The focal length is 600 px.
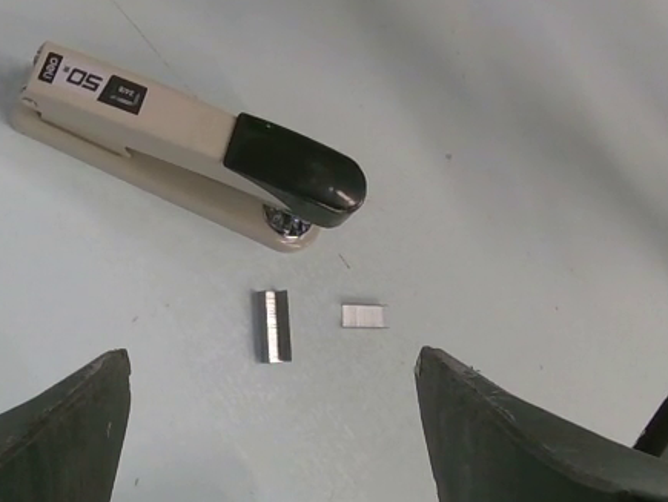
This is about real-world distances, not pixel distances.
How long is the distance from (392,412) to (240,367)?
0.312ft

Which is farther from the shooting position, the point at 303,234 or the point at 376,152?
the point at 376,152

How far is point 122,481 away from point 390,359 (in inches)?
6.13

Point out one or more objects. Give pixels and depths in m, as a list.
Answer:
- stapler [189,146]: 0.239 m
- short strip [271,327]: 0.295 m

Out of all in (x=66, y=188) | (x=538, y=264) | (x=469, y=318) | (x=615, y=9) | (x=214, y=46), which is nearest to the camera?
(x=66, y=188)

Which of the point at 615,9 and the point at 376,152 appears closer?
the point at 376,152

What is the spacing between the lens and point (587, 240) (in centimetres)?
44.4

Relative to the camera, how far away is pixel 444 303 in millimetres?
362

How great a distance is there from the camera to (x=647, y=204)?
19.32 inches

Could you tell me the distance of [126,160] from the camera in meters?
0.262

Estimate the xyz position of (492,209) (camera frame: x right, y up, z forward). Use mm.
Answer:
(100, 26, 395)

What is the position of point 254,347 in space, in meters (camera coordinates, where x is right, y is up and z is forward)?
(-0.039, -0.048, 0.291)

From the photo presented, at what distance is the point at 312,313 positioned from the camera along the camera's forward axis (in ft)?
1.022

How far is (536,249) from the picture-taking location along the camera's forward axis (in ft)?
1.353

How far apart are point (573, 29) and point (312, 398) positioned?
13.62 inches

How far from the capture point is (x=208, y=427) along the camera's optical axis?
0.272 meters

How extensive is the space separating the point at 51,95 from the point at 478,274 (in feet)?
0.859

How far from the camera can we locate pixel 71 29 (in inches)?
10.48
